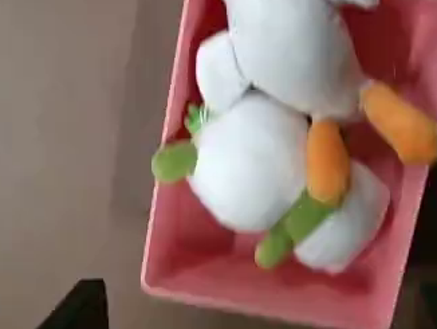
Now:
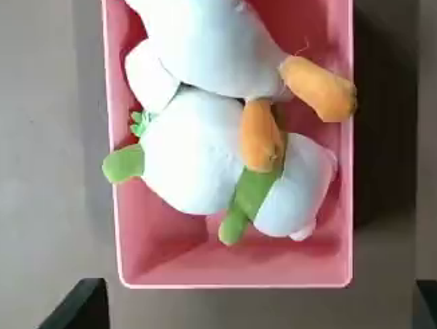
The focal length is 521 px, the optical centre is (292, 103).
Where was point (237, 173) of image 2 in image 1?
[294, 197]
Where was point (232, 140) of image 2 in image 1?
[295, 160]
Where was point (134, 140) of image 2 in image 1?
[186, 136]
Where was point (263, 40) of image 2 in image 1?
[349, 59]
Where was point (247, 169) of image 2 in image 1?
[307, 196]
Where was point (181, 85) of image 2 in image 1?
[250, 88]
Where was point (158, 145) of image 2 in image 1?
[215, 149]
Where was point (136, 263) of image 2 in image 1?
[159, 267]
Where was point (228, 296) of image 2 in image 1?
[240, 312]
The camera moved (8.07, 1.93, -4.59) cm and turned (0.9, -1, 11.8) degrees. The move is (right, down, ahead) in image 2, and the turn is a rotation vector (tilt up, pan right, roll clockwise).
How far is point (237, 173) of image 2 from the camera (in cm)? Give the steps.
In image 1: (294, 197)
Lens distortion: small
Without the rotation = (294, 197) rotated by (-0.9, 1, -11.8) degrees = (323, 202)
Shift in x = 323 - 237 = 86 px
Pixels from centre = 323 - 292 = 31 px
Depth = (focal length × move right - pixels from centre × move ahead) / shift = (521 × 8.07 - 31 × (-4.59)) / 86 = (4204.47 - (-142.29)) / 86 = 4346.76 / 86 = 50.5 cm
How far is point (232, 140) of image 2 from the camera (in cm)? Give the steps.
In image 1: (295, 160)
Lens distortion: small
Without the rotation = (295, 160) rotated by (-0.9, 1, -11.8) degrees = (317, 166)
Shift in x = 317 - 232 = 85 px
Pixels from centre = 317 - 292 = 25 px
Depth = (focal length × move right - pixels from centre × move ahead) / shift = (521 × 8.07 - 25 × (-4.59)) / 85 = (4204.47 - (-114.75)) / 85 = 4319.22 / 85 = 50.8 cm
